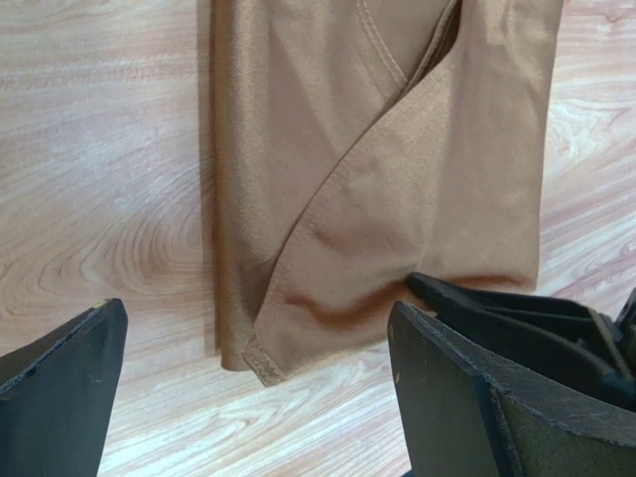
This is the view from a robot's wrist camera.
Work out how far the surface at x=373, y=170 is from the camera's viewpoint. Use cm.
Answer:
Approximately 25.6 centimetres.
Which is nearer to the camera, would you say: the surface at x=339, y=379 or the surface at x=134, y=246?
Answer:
The surface at x=134, y=246.
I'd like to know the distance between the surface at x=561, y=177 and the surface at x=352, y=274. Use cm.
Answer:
Approximately 20.0 centimetres.
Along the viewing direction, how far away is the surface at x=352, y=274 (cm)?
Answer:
Approximately 25.2 centimetres.
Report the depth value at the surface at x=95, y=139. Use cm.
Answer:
Approximately 17.5 centimetres.
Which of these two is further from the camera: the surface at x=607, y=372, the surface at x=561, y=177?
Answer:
The surface at x=561, y=177.
